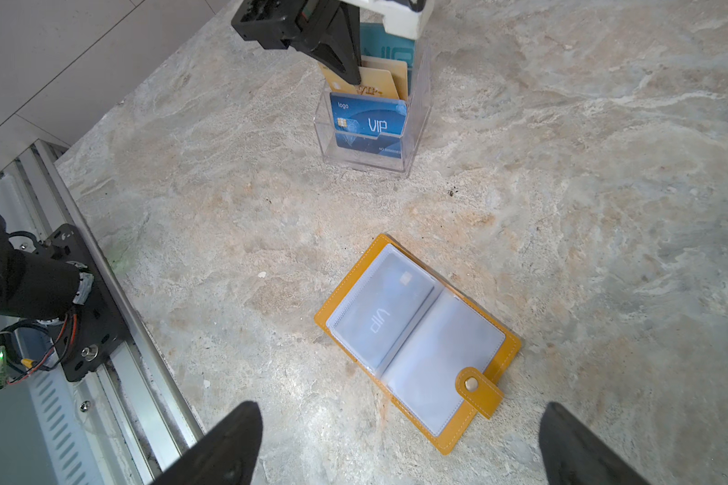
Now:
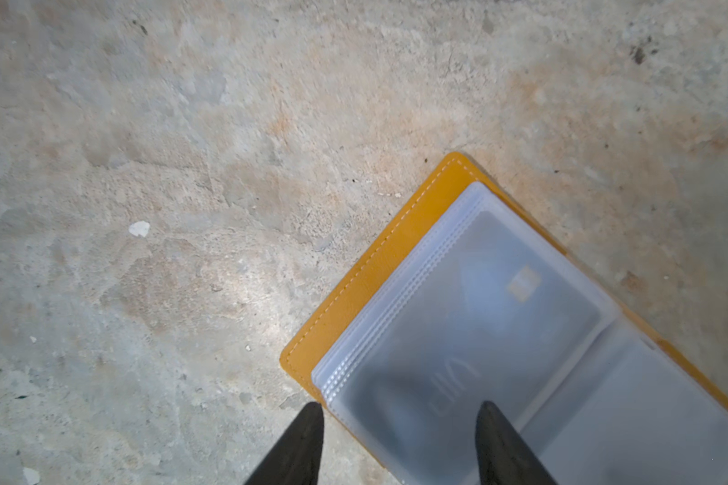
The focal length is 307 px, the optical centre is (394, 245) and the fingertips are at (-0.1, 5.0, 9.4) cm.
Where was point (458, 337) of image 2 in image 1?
[381, 301]
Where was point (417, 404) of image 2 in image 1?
[366, 329]
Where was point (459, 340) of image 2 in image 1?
[382, 302]
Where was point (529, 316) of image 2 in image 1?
[407, 290]
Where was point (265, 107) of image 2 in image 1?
[312, 225]
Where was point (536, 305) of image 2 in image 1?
[410, 285]
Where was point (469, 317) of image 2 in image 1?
[385, 293]
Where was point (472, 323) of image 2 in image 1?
[387, 295]
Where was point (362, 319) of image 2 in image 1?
[345, 299]
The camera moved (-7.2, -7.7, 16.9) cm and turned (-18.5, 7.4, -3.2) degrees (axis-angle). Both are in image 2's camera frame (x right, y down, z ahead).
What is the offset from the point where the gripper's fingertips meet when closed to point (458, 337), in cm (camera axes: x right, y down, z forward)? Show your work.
In image 1: (381, 301)
Lens distortion: small
Corrected for the turn = (381, 301) rotated by (18.5, -7.4, 3.2) degrees = (340, 199)
Parallax in y = 199 - 337 = -138 px
Pixels from centre = 199 - 245 = -46 px
Depth = (focal length · move down - pixels from centre · move ahead) / parallax = (307 · (-7.7) - (-46) · 16.9) / (-138) = (-2363.9 - (-777.4)) / (-138) = -1586.5 / (-138) = 11.5 cm
Right of the camera ≈ 2.4 cm
Down from the camera ≈ 3.2 cm
Offset = (right, down, depth) - fingertips = (2.4, 3.2, 11.5) - (-0.1, 5.0, 9.4) = (2.5, -1.8, 2.1) cm
Between the fingers? no
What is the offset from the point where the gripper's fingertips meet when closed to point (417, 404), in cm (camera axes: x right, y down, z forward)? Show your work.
In image 1: (366, 329)
Lens distortion: small
Corrected for the turn = (366, 329) rotated by (18.5, -7.4, 3.2) degrees = (325, 226)
Parallax in y = 226 - 404 = -178 px
Pixels from centre = 226 - 245 = -19 px
Depth = (focal length · move down - pixels from centre · move ahead) / parallax = (307 · (-7.7) - (-19) · 16.9) / (-178) = (-2363.9 - (-321.1)) / (-178) = -2042.8 / (-178) = 11.5 cm
Right of the camera ≈ 0.9 cm
Down from the camera ≈ 5.6 cm
Offset = (right, down, depth) - fingertips = (0.9, 5.6, 11.5) - (-0.1, 5.0, 9.4) = (1.0, 0.6, 2.1) cm
Between the fingers? no
